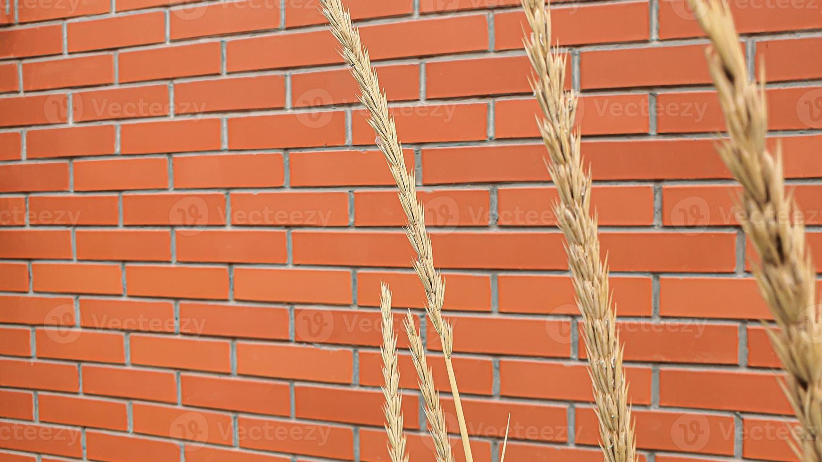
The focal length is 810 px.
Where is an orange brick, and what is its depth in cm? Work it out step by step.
Pixel: (429, 123)
Edge pixels: (352, 128), (487, 120)
Size in pixels = sqrt((487 - 352)^2 + (128 - 120)^2) = 135 px
True size: about 23.5 cm
Depth = focal length * true size / size in pixels = 810 * 23.5 / 135 = 141.0 cm
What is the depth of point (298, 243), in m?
1.51
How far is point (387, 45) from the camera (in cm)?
142.8
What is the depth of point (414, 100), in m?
1.43
